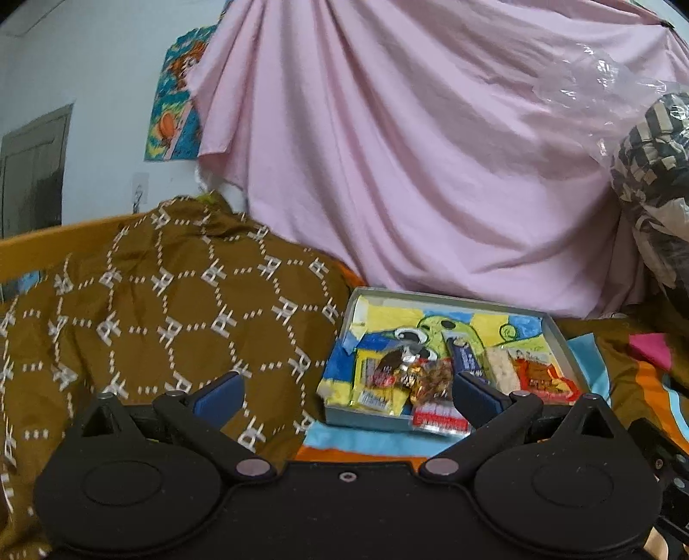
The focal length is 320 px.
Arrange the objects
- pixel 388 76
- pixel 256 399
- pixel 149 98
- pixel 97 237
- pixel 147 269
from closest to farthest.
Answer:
pixel 256 399, pixel 147 269, pixel 97 237, pixel 388 76, pixel 149 98

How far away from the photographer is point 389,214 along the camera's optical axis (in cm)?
54.4

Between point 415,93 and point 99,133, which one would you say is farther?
point 99,133

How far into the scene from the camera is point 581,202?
492mm

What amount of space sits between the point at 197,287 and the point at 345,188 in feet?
0.962

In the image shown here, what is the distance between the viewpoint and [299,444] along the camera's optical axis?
1.081ft

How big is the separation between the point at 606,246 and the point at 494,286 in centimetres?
30.6

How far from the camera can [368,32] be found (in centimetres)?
47.1

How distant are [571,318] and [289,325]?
1.677 feet

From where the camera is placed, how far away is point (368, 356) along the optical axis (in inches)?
16.79

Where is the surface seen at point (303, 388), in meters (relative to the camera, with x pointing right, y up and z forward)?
(-0.052, -0.107, 0.362)

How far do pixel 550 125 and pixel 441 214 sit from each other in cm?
31.3

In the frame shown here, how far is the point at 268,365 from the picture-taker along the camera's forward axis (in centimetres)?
34.3

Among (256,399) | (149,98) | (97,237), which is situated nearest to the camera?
(256,399)

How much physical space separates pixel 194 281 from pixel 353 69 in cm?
48.7

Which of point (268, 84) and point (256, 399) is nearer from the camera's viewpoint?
point (256, 399)

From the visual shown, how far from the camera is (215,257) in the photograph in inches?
16.02

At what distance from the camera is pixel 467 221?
53.7 cm

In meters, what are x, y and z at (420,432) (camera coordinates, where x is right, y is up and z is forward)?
(0.085, -0.158, 0.344)

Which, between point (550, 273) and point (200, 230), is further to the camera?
point (550, 273)

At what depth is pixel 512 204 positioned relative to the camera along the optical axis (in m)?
0.525

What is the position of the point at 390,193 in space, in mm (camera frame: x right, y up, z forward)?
(76, 181, 546)

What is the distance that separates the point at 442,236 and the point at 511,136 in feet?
0.797
